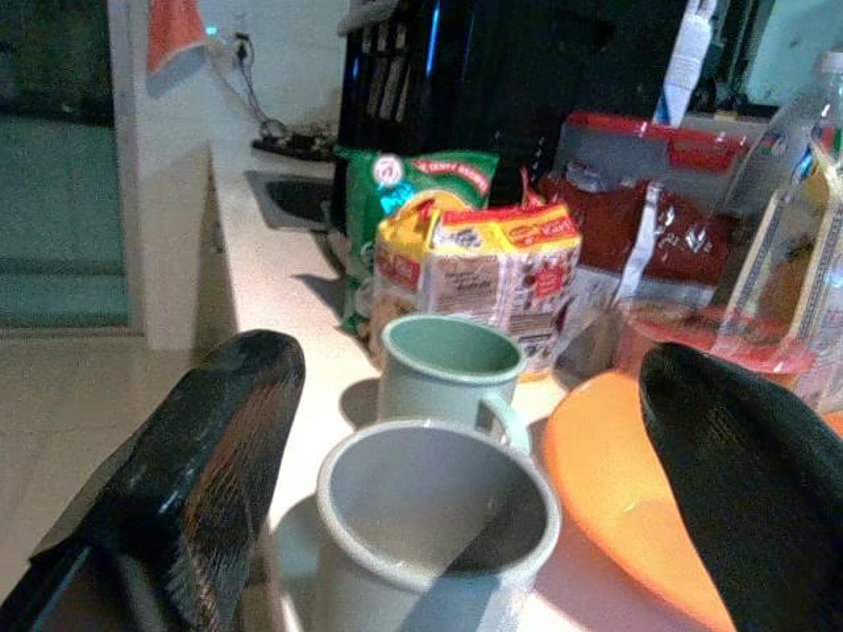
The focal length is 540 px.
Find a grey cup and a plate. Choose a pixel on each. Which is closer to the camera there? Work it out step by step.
Grey cup: at (440, 519), depth ≈ 23.1 cm
Plate: at (622, 519), depth ≈ 28.1 cm
Compare the depths: 23.1 < 28.1
Answer: grey cup
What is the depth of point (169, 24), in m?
1.256
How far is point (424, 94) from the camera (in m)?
0.472
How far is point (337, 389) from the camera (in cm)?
38.3
